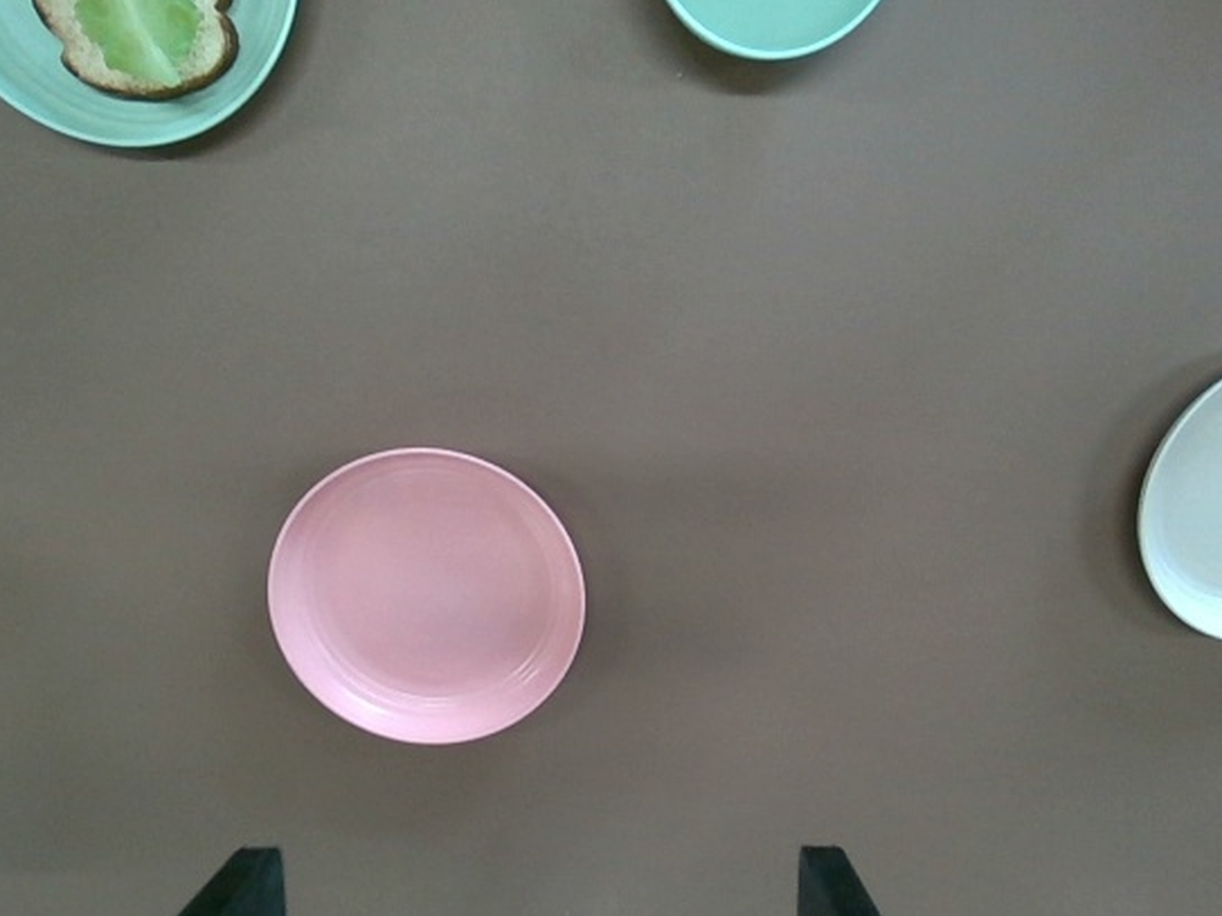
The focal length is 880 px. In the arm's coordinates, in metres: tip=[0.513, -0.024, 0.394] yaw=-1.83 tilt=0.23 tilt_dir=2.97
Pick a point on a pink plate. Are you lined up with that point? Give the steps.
Pink plate: pixel (426, 595)
Where the gripper would land: (566, 435)
Offset right in the picture: about -0.096 m
Offset up in the picture: about -0.103 m
Picture right, in the arm's axes = (cos(yaw), sin(yaw)) = (cos(-1.83), sin(-1.83)) = (-0.256, -0.967)
Picture up, in the arm's axes = (-sin(yaw), cos(yaw)) = (0.967, -0.256)
Move = offset right * picture right + offset up * picture up = -0.096 * (-0.256, -0.967) + (-0.103) * (0.967, -0.256) = (-0.075, 0.119) m
New position = tip + move = (0.513, -0.024) + (-0.075, 0.119) = (0.438, 0.095) m
Distance to move = sqrt((-0.075)^2 + 0.119^2) = 0.141 m
Lined up (within 0.02 m)? 0.141 >= 0.02, so no
